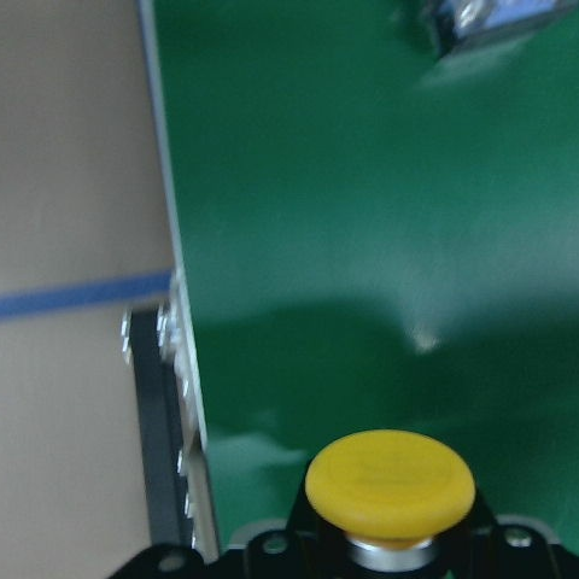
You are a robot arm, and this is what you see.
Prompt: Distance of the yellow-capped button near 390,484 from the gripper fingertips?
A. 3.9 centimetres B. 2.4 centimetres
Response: B

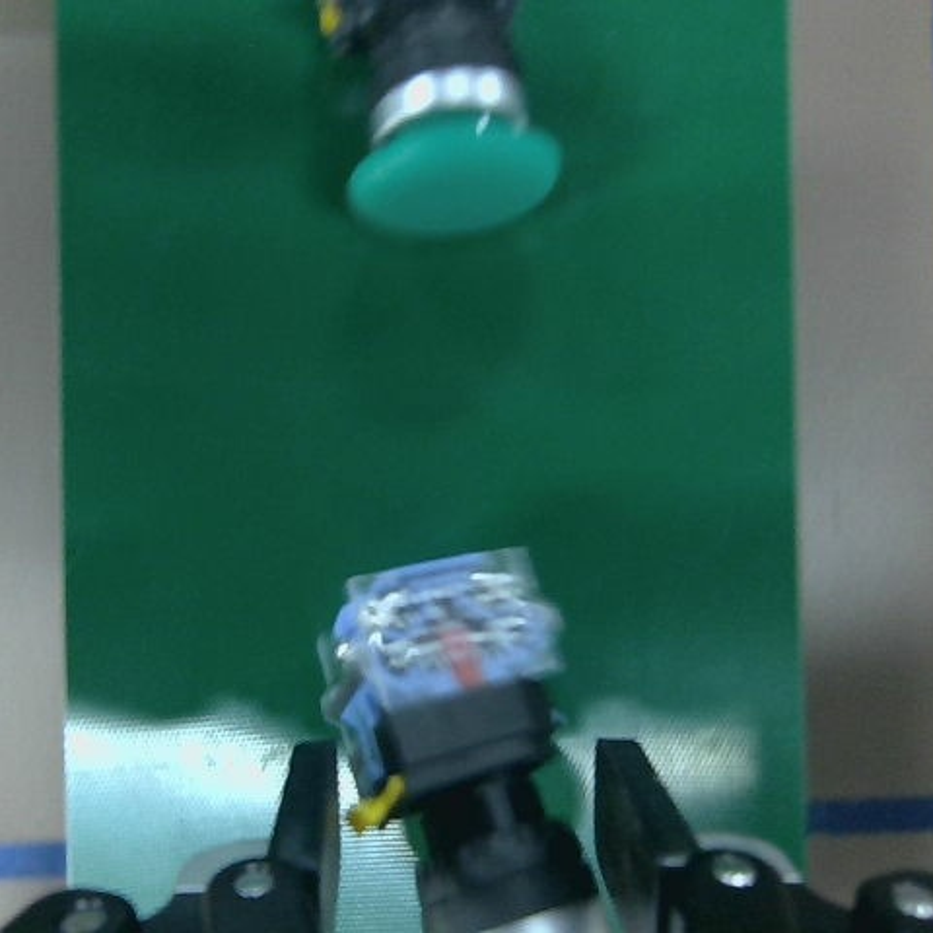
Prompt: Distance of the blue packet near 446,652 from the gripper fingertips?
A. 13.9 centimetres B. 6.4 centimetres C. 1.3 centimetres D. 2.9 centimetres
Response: D

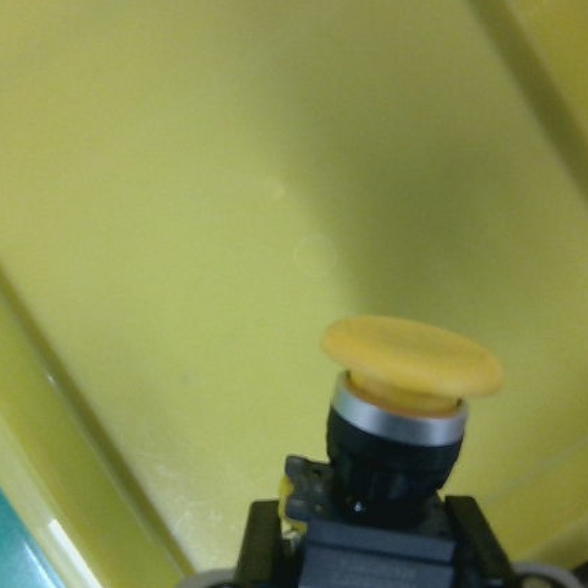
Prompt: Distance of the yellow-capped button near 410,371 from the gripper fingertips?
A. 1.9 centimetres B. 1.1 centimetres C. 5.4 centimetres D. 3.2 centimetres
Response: C

